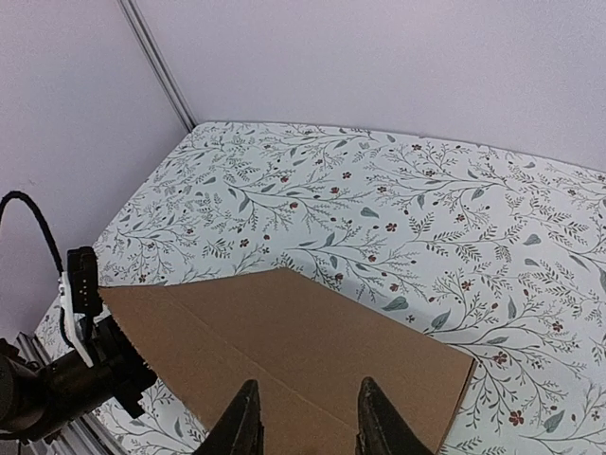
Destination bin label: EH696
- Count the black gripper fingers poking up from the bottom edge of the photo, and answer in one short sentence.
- There are two black gripper fingers at the bottom edge.
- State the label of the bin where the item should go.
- EH696
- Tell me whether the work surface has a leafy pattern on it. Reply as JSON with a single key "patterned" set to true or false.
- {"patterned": true}
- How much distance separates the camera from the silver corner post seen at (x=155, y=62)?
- Maybe 71.4 cm.
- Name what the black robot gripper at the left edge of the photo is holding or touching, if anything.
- a corner of the brown cardboard
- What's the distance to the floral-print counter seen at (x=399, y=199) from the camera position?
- Looks like 49.9 cm.
